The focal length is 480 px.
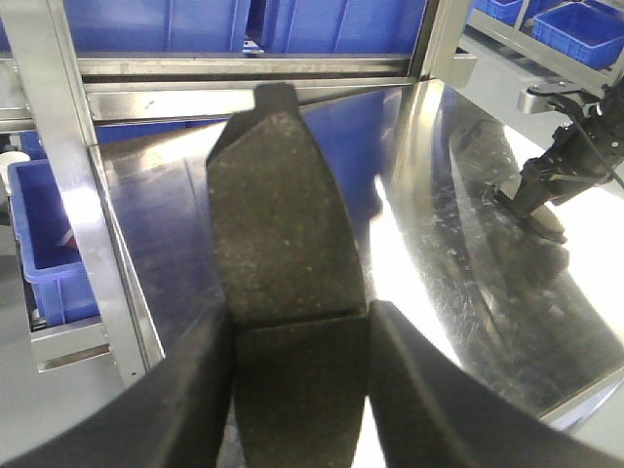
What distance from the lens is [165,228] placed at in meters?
0.543

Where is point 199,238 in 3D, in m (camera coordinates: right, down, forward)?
(-0.112, 0.028, 0.533)

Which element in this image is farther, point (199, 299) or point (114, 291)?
point (114, 291)

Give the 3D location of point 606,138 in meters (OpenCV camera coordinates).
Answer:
(0.307, -0.074, 0.486)

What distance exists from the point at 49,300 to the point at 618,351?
0.862 m

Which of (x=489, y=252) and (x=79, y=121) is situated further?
(x=79, y=121)

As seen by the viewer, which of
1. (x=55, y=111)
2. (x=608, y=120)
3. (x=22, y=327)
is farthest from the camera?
(x=22, y=327)

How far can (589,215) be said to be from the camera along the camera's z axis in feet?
2.023

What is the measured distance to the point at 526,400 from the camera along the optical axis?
1.363ft

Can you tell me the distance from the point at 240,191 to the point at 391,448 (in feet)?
0.192

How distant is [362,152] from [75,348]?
0.670 meters

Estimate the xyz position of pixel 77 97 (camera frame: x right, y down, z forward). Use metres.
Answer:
(-0.273, -0.141, 0.594)

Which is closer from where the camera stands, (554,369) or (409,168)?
(554,369)

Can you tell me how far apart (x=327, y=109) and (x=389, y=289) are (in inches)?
14.99

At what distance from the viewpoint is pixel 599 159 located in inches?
19.77

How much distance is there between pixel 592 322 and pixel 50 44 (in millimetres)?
644

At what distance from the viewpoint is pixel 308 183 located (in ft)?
0.342

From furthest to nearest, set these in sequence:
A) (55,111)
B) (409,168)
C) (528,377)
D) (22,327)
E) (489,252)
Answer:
(22,327) > (409,168) > (55,111) > (489,252) > (528,377)

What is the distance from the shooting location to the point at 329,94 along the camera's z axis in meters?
0.813

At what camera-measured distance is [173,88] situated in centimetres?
67.8

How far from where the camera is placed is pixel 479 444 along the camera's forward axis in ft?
0.199

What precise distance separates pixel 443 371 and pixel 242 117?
6.5 cm

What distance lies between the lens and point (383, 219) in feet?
1.899
